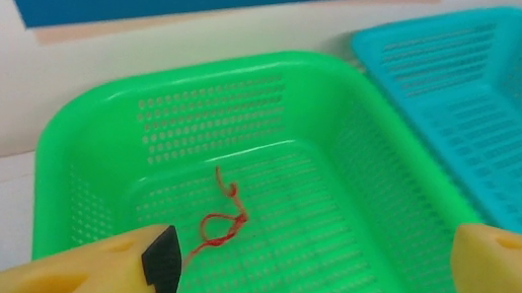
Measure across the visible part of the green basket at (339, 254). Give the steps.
Real size ≈ 27.5 cm
Edge pixels: (36, 195), (461, 197)
Size in the image = sqrt((461 - 36)^2 + (197 - 195)^2) = 425 px
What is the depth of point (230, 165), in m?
0.386
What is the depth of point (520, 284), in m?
0.066
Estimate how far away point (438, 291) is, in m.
0.284
